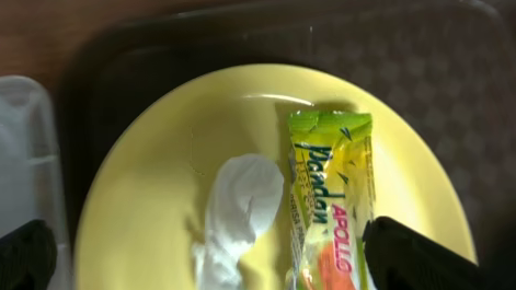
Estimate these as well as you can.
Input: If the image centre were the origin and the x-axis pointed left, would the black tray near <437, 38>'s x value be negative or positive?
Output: Negative.
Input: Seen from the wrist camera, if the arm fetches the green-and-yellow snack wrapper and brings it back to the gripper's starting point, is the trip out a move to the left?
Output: No.
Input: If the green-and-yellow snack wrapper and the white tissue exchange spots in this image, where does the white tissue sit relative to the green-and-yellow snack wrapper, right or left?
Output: Right.
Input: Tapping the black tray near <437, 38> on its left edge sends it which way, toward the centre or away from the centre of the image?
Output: Away from the centre.
